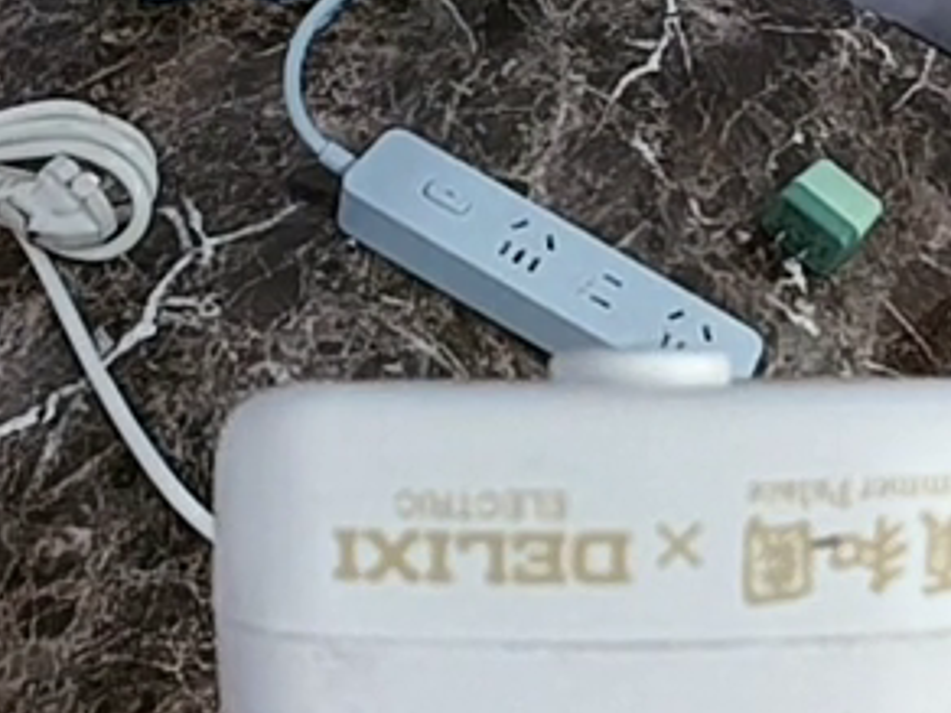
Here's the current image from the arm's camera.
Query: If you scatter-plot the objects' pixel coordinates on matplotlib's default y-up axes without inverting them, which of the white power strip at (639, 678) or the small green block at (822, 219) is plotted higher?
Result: the white power strip
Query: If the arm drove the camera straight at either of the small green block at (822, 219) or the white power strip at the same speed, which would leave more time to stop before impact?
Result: the small green block
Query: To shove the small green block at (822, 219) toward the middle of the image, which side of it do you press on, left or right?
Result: right
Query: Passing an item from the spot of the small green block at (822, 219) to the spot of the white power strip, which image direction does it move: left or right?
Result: left
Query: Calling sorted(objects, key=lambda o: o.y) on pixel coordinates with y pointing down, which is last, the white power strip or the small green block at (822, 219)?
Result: the white power strip
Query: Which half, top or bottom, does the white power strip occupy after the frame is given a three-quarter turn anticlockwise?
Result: bottom
